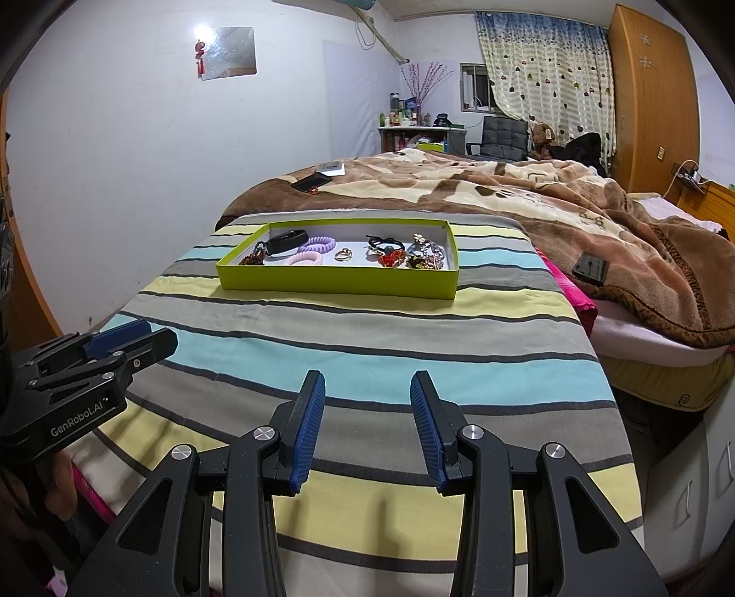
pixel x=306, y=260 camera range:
363 mm
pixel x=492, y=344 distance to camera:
220 mm
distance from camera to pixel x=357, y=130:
2138 mm
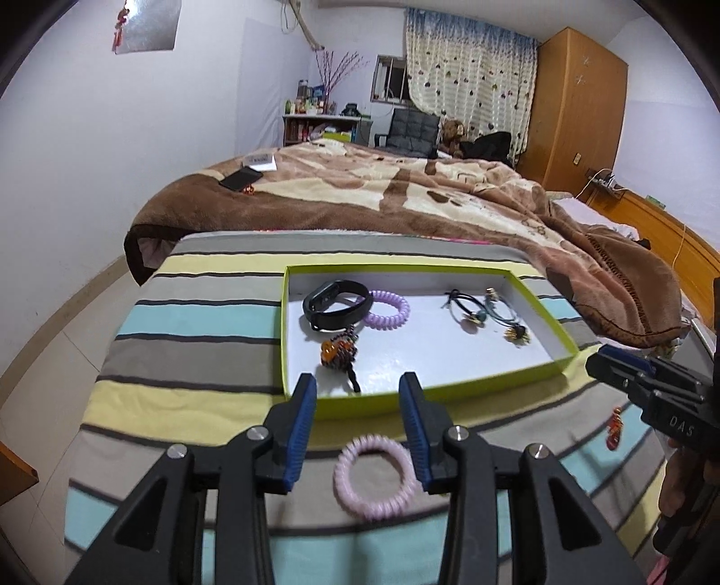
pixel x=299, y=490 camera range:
138 mm
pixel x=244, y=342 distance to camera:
223 mm
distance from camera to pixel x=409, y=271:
296 mm
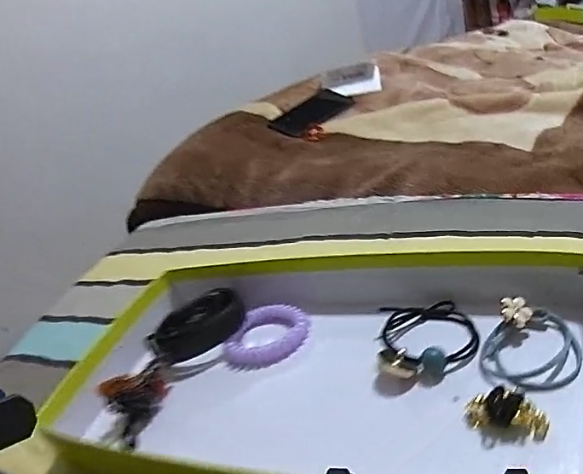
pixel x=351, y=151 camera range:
785 mm
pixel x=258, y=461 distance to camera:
222 mm
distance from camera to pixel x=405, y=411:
221 mm
